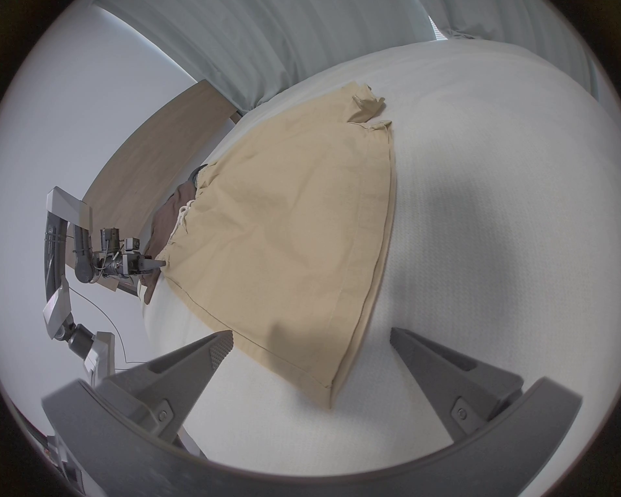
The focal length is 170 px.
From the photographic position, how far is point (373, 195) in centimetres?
12.2

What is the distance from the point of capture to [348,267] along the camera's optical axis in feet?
0.36

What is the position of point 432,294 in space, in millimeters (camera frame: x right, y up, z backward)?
(66, -25, -78)

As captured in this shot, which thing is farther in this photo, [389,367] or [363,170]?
[363,170]

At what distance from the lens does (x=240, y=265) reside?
0.544 feet

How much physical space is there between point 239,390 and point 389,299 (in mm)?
139

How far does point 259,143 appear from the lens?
0.922 feet

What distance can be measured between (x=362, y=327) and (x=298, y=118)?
1.081ft

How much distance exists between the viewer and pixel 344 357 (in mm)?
87

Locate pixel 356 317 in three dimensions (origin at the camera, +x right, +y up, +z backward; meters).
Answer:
(0.027, -0.040, -0.093)

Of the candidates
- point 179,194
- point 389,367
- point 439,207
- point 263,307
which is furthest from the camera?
point 179,194

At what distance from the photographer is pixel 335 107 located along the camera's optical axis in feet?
0.71

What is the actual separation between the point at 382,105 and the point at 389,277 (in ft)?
0.79

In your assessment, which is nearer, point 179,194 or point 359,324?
point 359,324

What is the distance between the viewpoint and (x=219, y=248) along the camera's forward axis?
0.20m

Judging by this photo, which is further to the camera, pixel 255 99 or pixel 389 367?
pixel 255 99

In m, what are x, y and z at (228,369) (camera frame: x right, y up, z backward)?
(-0.075, -0.111, -0.125)

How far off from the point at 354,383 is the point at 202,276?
0.21 metres

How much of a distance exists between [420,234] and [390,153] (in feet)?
0.29

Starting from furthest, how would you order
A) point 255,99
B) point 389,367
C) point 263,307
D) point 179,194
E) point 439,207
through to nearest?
point 255,99
point 179,194
point 263,307
point 439,207
point 389,367

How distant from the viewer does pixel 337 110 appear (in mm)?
213

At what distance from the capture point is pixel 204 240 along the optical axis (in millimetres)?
228
